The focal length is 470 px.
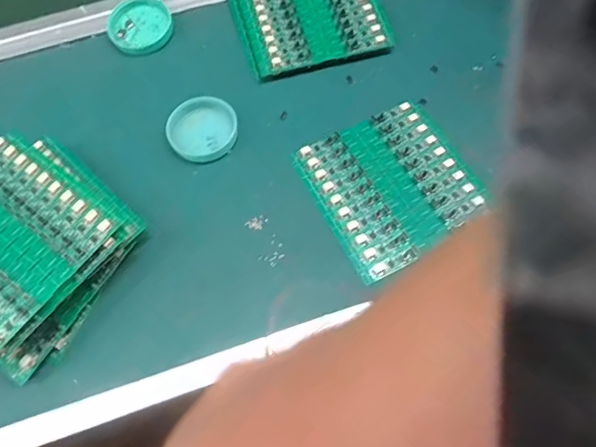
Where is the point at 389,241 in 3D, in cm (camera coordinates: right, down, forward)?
(7.5, 1.5, 39.2)

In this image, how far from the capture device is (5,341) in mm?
312

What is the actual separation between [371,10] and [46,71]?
33.8 cm

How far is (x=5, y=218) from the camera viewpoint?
0.353 metres

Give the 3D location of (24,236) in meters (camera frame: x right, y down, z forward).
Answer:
(-0.205, 0.010, 0.346)

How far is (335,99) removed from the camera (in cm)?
45.8

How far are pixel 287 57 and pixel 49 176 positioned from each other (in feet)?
0.798

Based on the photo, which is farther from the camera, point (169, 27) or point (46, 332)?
point (169, 27)

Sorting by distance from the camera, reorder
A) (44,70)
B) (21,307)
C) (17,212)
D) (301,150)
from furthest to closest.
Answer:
1. (44,70)
2. (301,150)
3. (17,212)
4. (21,307)

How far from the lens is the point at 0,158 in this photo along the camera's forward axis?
0.373 m

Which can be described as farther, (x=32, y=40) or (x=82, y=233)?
(x=32, y=40)

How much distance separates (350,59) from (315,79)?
41mm

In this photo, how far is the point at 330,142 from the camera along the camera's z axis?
0.431 meters

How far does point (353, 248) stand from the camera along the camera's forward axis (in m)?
0.392

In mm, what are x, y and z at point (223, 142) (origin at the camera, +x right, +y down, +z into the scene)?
(-69, -75, 432)

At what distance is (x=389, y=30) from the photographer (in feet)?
1.544

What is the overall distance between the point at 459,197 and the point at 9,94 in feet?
1.470

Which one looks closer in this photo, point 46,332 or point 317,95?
point 46,332

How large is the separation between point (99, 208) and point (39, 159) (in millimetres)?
75

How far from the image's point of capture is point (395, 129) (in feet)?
1.435

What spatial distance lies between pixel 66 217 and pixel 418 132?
1.008ft

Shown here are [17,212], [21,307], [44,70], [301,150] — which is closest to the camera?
[21,307]

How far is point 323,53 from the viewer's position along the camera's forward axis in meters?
0.463
